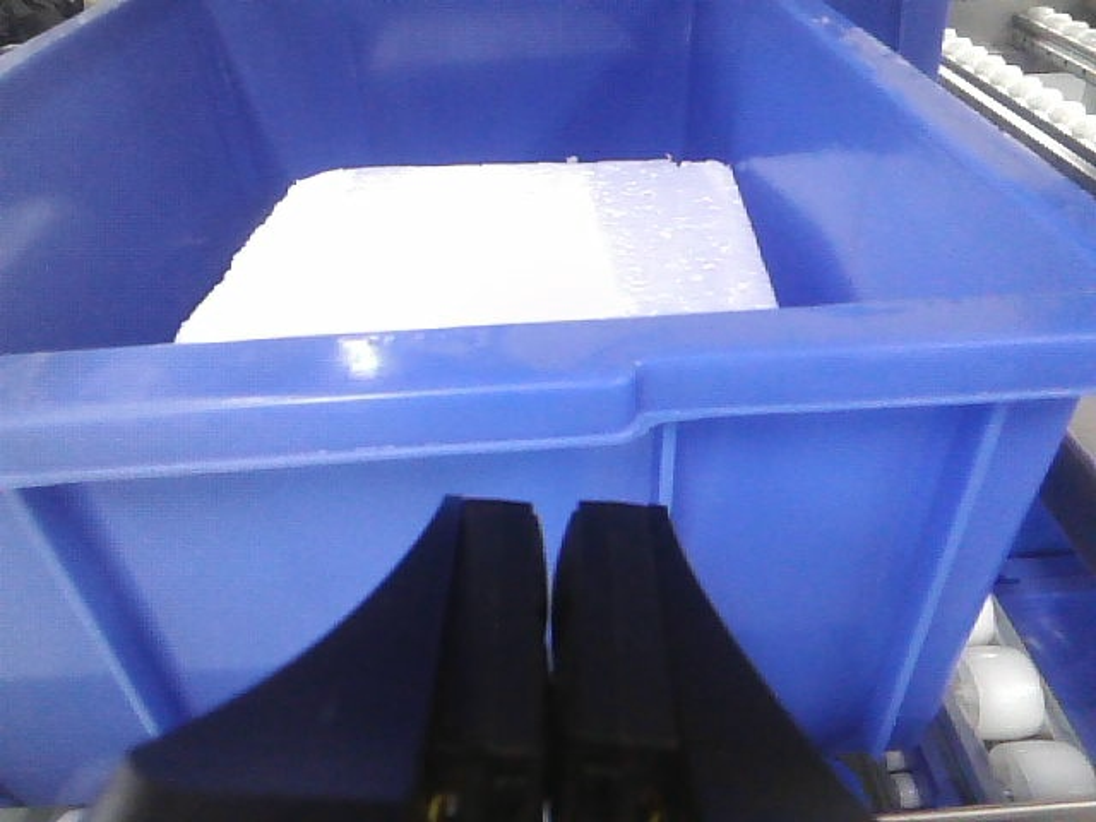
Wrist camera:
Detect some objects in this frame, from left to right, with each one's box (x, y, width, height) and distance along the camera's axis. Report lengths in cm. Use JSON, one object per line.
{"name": "blue plastic bin", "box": [0, 0, 1096, 801], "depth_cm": 20.0}
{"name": "roller conveyor rail", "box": [86, 498, 787, 324], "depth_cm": 7.6}
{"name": "white styrofoam block", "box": [176, 159, 600, 183], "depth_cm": 42.8}
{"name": "roller conveyor rail", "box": [938, 58, 158, 136], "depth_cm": 69.8}
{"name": "roller conveyor rail", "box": [1012, 14, 84, 68], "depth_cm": 90.6}

